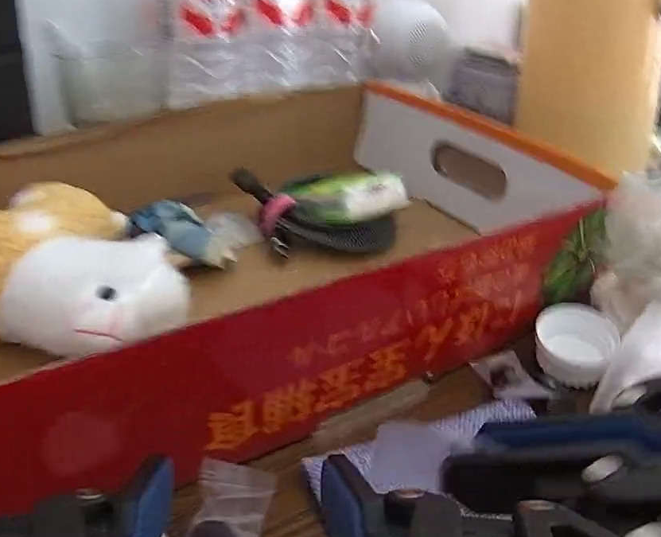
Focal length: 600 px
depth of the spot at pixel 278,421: 0.20 m
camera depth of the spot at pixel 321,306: 0.19 m
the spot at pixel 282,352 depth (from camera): 0.19 m
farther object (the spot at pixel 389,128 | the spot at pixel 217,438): the spot at pixel 389,128
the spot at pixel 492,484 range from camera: 0.14 m
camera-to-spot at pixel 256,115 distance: 0.40 m
